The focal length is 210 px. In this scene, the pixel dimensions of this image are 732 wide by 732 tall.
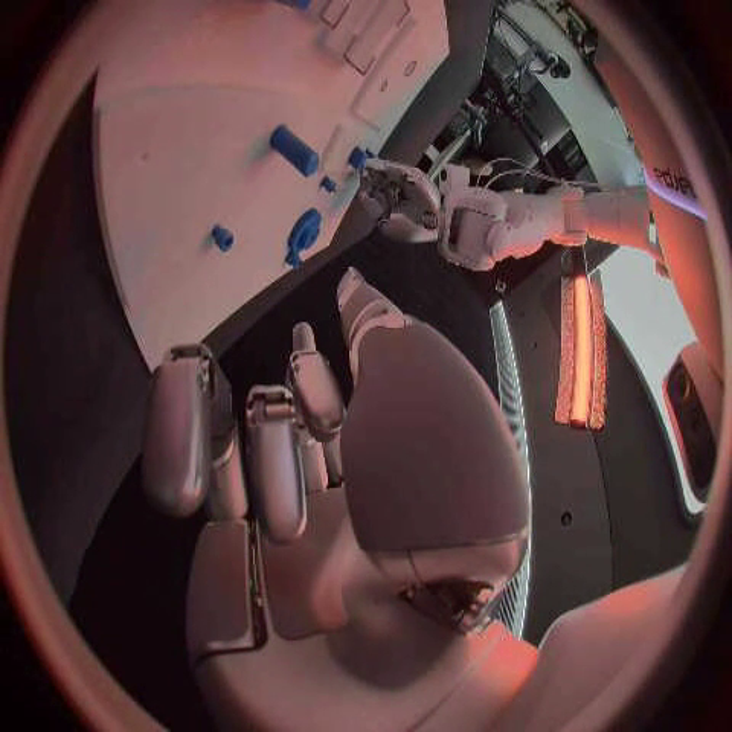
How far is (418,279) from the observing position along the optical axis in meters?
1.608

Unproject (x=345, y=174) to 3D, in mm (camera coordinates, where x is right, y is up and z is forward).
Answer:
(-21, 228, 258)

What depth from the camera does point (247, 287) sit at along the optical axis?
0.823ft

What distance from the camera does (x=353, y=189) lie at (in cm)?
33.5

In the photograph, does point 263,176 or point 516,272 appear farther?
point 516,272

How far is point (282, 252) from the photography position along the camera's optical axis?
277 millimetres

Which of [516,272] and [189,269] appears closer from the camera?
[189,269]

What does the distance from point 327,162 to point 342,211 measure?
190mm

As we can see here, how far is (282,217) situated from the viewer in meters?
0.209

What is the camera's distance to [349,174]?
0.273 metres

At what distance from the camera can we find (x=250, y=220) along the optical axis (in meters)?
0.157

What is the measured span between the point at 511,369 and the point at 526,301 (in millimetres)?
774

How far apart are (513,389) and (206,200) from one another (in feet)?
7.222

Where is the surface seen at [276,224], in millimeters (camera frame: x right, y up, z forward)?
(-96, 131, 208)

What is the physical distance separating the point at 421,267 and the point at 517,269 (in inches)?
60.12

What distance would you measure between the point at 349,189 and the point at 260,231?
8.48 inches

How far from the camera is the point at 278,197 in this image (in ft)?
0.559

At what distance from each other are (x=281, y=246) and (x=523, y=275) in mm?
2959

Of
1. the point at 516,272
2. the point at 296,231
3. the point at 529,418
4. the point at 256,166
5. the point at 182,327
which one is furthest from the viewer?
the point at 516,272

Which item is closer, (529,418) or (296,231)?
(296,231)

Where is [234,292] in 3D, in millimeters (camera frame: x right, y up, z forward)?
(-155, 73, 222)

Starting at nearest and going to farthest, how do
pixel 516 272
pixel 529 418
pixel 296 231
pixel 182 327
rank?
pixel 182 327
pixel 296 231
pixel 529 418
pixel 516 272

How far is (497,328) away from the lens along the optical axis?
215.7 centimetres
